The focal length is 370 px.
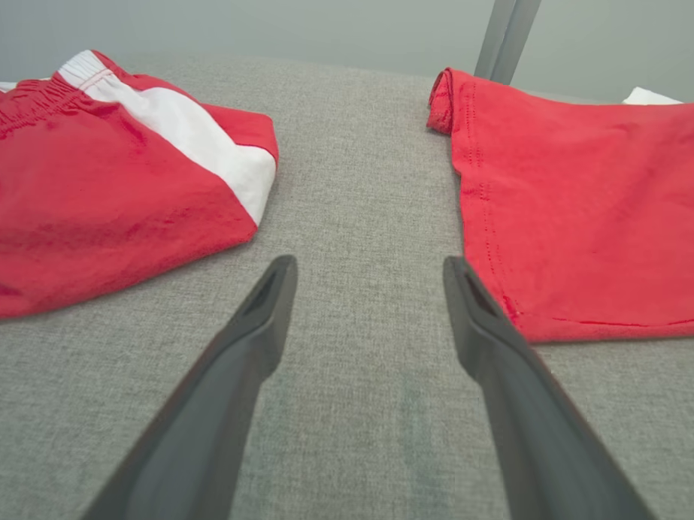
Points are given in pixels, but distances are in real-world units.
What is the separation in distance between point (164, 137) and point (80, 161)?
0.04 m

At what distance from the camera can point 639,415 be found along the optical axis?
138 millimetres

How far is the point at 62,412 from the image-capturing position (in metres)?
0.13

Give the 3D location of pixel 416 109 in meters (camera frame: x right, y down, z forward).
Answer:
(0.055, -0.121, 0.288)

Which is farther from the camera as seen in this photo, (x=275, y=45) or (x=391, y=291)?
(x=275, y=45)

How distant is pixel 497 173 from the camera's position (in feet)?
0.72

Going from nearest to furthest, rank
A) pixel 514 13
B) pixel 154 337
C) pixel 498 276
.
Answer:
pixel 154 337, pixel 498 276, pixel 514 13

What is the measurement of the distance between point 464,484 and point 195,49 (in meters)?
0.75

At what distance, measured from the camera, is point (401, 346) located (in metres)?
0.15

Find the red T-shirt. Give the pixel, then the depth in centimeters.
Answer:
(628, 213), 20.4 centimeters

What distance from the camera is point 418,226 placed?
0.636 feet

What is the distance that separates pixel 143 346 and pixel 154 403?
0.02 meters

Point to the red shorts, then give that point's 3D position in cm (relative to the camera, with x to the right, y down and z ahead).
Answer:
[51, 191], at (-11.8, -2.7, 14.5)

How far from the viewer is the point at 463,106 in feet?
0.81

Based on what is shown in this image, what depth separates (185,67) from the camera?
336 millimetres

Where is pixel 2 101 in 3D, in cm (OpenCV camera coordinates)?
(-16.8, -7.7, 17.2)

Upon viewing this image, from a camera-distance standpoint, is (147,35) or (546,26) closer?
(546,26)

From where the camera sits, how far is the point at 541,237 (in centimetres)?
18.8

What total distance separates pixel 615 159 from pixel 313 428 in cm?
24.9
